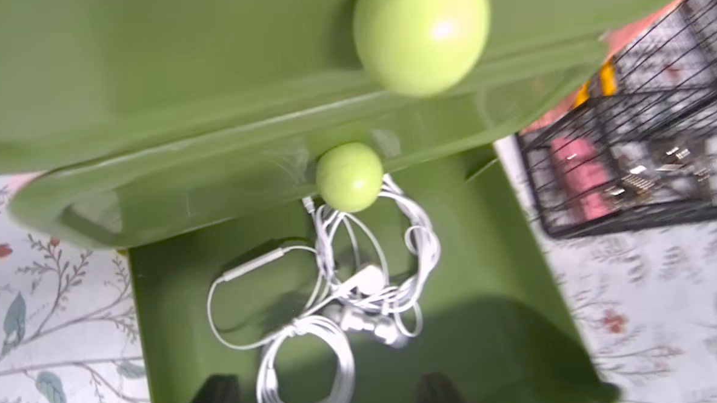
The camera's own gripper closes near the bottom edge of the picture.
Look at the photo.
**Ignoring left-right and up-down, how far ahead of the fingers along the tool axis is the white earphones seen at (345,297)?**
10.9 centimeters

**How much more must the gripper move forward for its fingers to be level with the open bottom drawer seen at (545,303)?**
9.6 centimeters

**Where does the open bottom drawer seen at (545,303) sit laterally compared with the fingertips?**
Right by 11.7 centimeters

